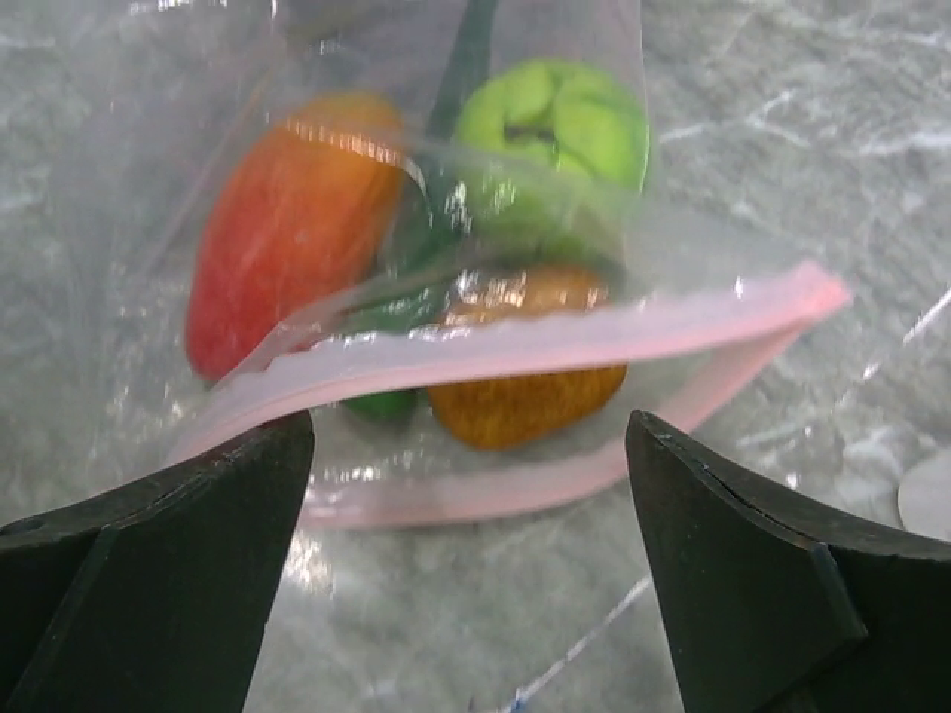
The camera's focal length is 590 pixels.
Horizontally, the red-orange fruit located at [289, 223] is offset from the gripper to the left.
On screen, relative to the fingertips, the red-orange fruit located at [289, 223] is higher.
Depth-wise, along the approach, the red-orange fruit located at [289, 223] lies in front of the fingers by 6.4 centimetres.
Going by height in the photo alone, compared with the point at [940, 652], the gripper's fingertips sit higher.
